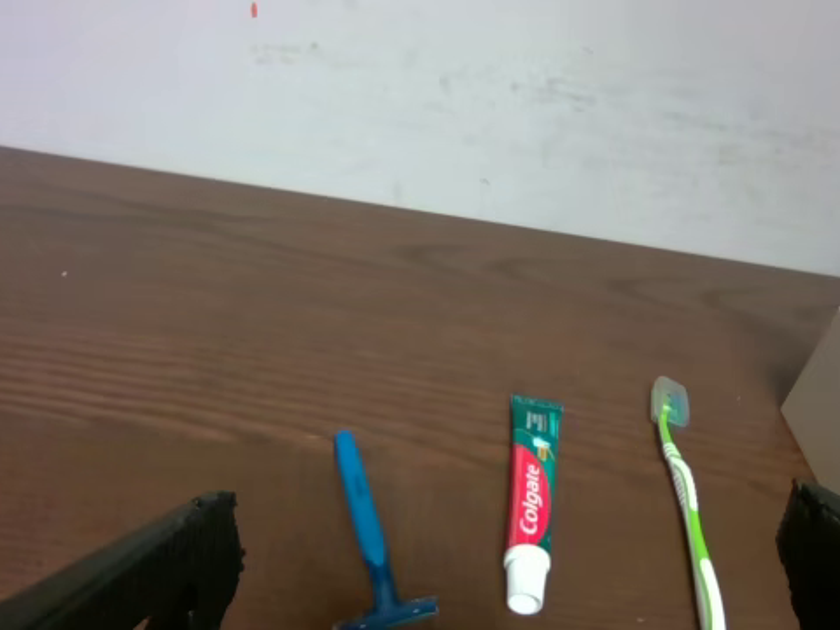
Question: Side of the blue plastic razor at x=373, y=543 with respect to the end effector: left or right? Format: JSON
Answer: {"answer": "left"}

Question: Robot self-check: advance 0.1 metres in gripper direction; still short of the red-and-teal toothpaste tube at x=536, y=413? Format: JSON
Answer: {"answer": true}

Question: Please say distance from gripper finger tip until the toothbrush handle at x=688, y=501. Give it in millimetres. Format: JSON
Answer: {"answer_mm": 254}

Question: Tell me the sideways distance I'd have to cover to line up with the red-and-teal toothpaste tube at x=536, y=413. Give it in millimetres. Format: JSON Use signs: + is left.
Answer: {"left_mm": -23}

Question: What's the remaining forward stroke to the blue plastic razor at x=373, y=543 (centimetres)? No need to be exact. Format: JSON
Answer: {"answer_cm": 12}

